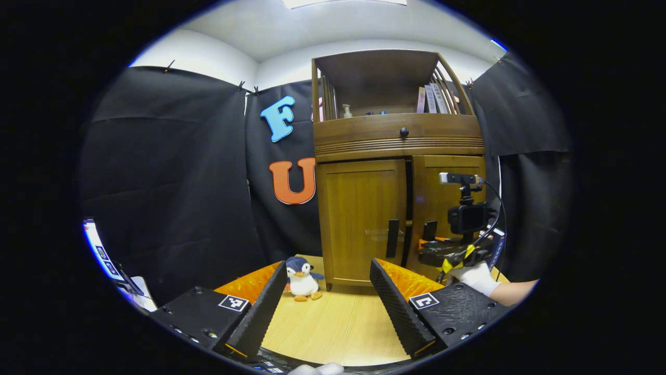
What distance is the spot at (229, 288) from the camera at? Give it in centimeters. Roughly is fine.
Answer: 8 cm.
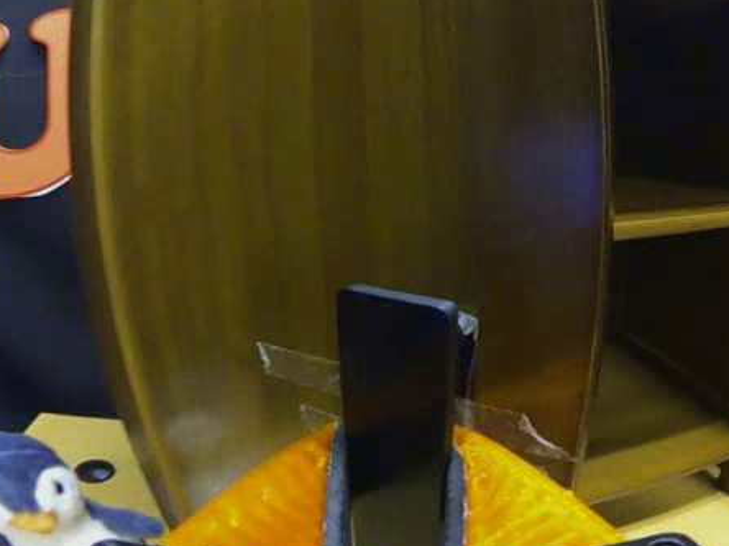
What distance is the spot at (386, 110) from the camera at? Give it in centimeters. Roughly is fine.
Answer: 16 cm.
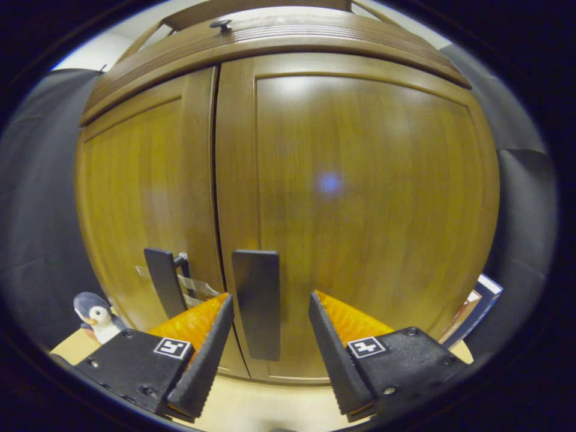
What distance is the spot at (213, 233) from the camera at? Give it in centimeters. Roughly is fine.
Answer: 15 cm.
